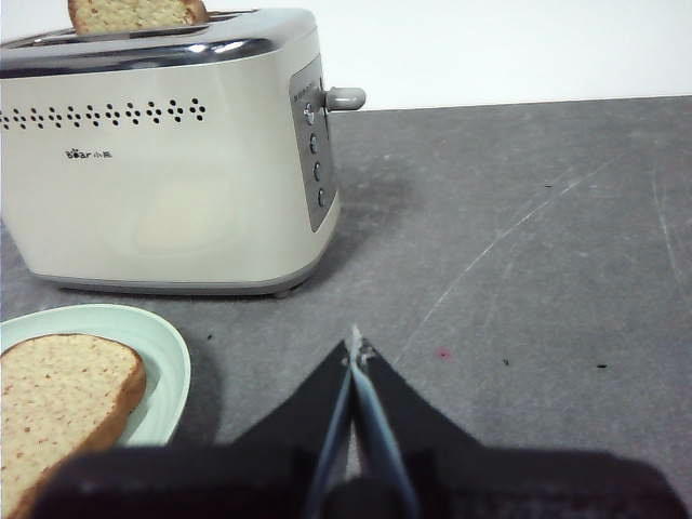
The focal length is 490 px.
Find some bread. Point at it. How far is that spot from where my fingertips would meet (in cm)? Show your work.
Where the fingertips would meet: at (354, 352), depth ≈ 13.4 cm
Bread: at (84, 21), depth ≈ 34.7 cm
Ahead = object depth - fingertip depth = 34.7 - 13.4 = 21.3 cm
Right of the fingertips ≈ -19.1 cm
Down from the fingertips ≈ -19.4 cm
Straight-line distance = sqrt(ahead^2 + right^2 + down^2) = sqrt(21.3^2 + (-19.1)^2 + (-19.4)^2) = 34.6 cm
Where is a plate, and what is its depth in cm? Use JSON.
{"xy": [137, 329], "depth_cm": 32.3}
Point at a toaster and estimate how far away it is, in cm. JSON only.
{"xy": [169, 164], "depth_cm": 30.4}
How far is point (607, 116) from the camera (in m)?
0.629
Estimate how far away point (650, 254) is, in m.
0.366
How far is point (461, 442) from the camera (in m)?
0.081
